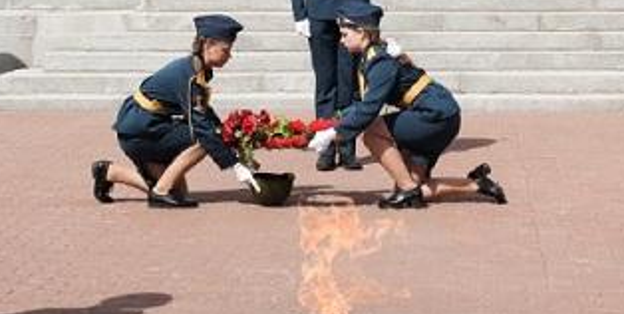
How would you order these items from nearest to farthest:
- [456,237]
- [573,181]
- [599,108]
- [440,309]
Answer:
[440,309], [456,237], [573,181], [599,108]

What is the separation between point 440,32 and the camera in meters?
18.0

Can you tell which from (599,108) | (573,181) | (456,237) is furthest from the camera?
(599,108)

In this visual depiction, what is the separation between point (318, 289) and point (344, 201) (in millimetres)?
3335

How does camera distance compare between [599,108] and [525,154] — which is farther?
[599,108]

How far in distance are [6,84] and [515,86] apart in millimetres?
4407

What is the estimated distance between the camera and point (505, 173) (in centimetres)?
1275

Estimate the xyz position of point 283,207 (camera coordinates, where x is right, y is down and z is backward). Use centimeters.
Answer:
(-16, 28, -1133)

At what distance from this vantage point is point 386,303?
8.45m

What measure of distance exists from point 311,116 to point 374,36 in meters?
5.17

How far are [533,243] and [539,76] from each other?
7.25m

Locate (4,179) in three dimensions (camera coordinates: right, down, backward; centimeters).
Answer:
(-192, 14, -1265)

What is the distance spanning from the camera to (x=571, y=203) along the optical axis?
37.4ft

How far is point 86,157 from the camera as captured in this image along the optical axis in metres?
13.8

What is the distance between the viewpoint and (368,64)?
11.2m

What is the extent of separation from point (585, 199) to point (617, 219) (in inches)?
30.4

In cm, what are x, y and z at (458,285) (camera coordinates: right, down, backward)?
(64, 56, -888)

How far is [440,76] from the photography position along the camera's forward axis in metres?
17.2

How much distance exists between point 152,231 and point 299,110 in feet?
20.6

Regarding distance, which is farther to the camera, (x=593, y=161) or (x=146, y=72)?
(x=146, y=72)

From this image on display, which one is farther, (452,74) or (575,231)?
(452,74)

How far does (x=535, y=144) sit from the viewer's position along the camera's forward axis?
566 inches

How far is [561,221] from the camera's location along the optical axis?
1073cm
